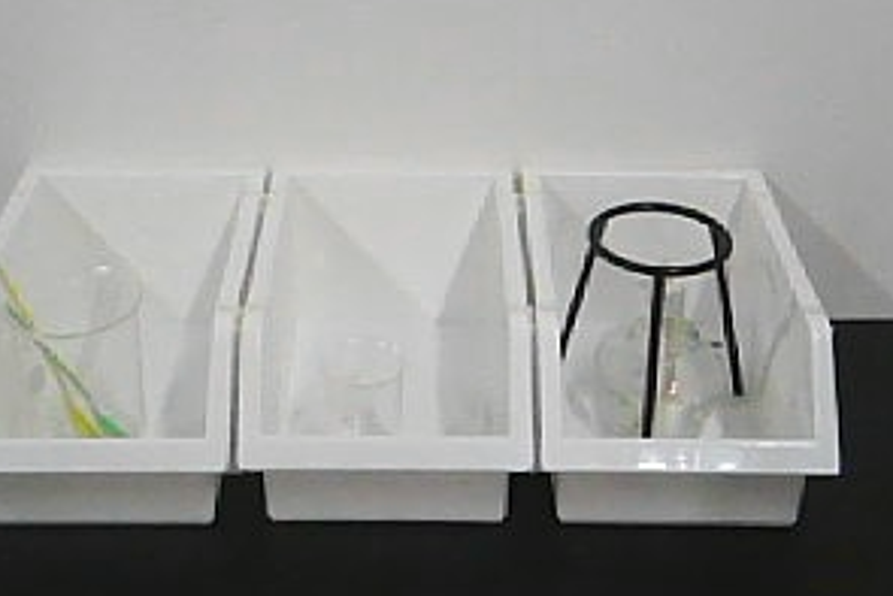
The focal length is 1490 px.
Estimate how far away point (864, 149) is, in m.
0.948
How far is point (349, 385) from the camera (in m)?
0.902
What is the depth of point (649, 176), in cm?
94.7
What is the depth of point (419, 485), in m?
0.793
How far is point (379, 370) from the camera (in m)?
0.936
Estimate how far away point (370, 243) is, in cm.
96.7
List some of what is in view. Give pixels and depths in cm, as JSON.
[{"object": "clear glass erlenmeyer flask", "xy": [661, 373], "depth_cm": 87.2}, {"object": "yellow green stirring stick", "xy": [80, 400], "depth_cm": 86.3}, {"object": "clear glass beaker", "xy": [95, 310], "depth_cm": 97.1}, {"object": "black wire tripod stand", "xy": [600, 255], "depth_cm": 95.4}, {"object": "small glass flask", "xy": [361, 397], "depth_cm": 89.7}]
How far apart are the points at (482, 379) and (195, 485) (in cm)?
21.6
